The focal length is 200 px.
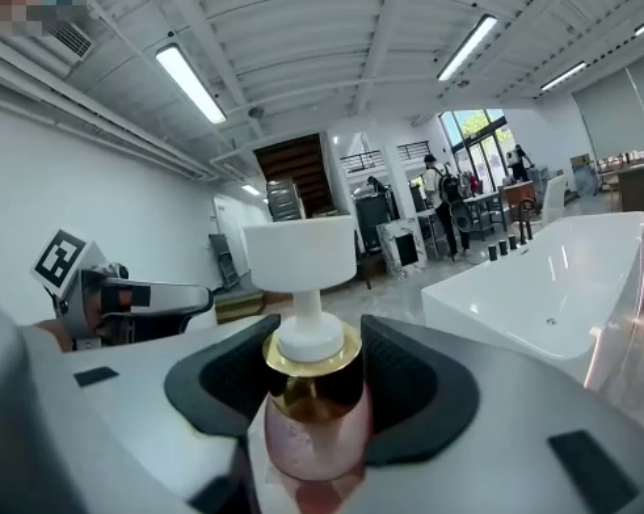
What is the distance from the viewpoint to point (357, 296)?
2.593 metres

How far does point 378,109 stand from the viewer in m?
2.818

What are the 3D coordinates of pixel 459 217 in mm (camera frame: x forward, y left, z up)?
(2416, -1939, 505)

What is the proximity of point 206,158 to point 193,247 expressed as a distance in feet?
5.437

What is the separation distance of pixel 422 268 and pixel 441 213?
0.857 meters

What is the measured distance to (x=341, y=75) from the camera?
1.939 m

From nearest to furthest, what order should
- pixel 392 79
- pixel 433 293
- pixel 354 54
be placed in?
pixel 433 293 < pixel 354 54 < pixel 392 79

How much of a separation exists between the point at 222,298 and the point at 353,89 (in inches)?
154.28

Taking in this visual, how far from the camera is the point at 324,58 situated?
1586mm

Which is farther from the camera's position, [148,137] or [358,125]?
[358,125]

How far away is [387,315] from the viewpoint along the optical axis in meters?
1.908

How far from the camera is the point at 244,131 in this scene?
8.948ft

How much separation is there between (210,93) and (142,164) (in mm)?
1603

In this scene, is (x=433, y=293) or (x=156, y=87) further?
(x=156, y=87)

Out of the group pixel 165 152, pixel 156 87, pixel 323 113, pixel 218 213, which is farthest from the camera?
pixel 218 213

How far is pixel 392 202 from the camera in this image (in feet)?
11.503

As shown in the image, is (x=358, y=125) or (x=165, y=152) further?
(x=358, y=125)

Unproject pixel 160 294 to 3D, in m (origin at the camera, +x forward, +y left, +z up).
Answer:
(0.150, 0.142, -0.038)

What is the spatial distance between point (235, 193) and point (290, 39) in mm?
4385

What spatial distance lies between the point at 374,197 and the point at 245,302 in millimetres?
2768

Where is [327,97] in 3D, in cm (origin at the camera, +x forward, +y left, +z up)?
(240.8, -8.0, 239.2)

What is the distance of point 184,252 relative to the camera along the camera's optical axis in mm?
2823

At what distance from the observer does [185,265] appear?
2.797 metres
